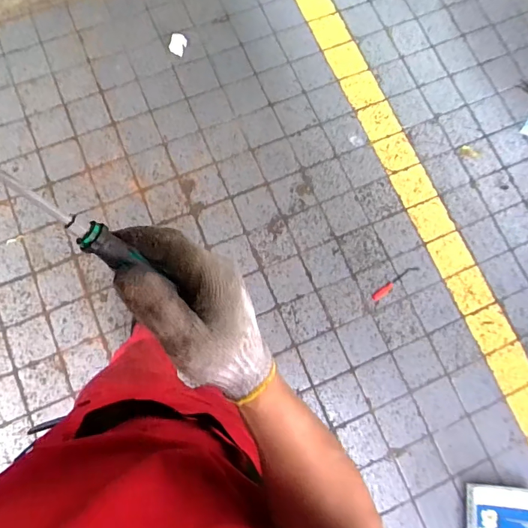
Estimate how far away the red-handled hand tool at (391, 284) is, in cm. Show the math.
Edge pixels: (372, 300), (414, 267)
True size parallel to the image plane ≈ 20.1 cm
Size in pixels = sqrt((414 - 372)^2 + (300 - 267)^2) = 53 px
Focal length ≈ 410 px
Distance = focal length * true size / size in pixels = 410 * 20.1 / 53 = 155.5 cm
